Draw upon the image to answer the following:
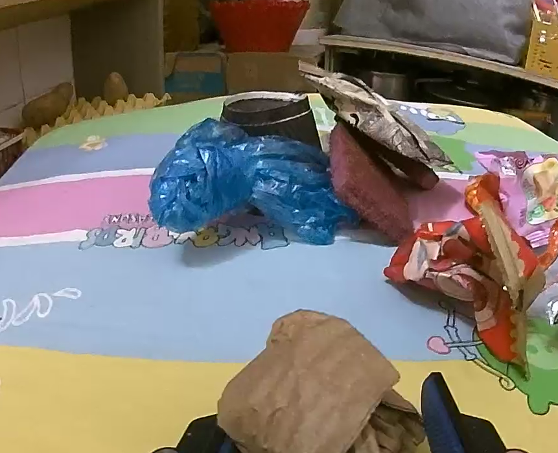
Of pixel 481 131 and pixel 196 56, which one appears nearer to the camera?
pixel 481 131

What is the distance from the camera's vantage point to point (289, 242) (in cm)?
23.7

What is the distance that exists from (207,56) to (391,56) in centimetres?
45.1

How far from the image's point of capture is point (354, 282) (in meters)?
0.202

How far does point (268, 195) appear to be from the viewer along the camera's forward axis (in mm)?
223

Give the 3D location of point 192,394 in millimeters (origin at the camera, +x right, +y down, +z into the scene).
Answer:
(-36, 64, 145)

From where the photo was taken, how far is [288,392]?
3.38 inches

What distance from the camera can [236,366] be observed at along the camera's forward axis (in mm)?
157

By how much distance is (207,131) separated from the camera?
21.8 cm

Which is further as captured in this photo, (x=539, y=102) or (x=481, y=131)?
(x=539, y=102)

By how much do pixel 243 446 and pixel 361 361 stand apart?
0.116ft

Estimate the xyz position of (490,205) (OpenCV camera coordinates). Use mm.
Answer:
(78, -10, 135)

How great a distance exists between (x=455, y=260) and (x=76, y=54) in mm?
1007

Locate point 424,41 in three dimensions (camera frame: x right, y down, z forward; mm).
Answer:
(341, -475, 881)

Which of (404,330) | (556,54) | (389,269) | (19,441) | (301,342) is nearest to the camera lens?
(301,342)

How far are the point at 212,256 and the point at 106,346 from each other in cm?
8.2

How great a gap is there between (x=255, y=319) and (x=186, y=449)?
10.3 centimetres

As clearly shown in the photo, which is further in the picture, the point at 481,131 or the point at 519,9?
the point at 519,9

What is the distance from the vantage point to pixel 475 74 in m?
0.907

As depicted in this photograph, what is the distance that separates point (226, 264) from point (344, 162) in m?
0.088

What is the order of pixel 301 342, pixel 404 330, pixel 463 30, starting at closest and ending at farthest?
1. pixel 301 342
2. pixel 404 330
3. pixel 463 30

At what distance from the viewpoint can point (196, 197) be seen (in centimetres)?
19.9

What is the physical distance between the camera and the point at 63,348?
0.166 metres
